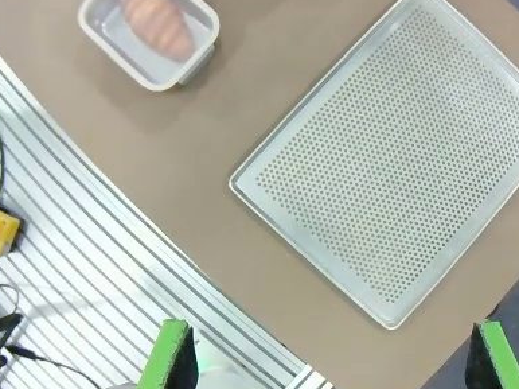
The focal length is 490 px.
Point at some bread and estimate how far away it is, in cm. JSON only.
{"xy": [155, 18], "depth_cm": 60.2}
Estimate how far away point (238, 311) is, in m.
0.785
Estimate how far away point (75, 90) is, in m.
0.637
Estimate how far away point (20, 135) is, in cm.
76.0
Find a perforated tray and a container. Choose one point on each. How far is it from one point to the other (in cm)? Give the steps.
Perforated tray: pixel (397, 159), depth ≈ 66.3 cm
Container: pixel (157, 72), depth ≈ 64.2 cm
Offset in the image plane ≈ 35.6 cm
Depth offset = 66.3 - 64.2 = 2.1 cm
Total distance = sqrt(offset in the image plane^2 + depth offset^2) = sqrt(35.6^2 + 2.1^2) = 35.7 cm
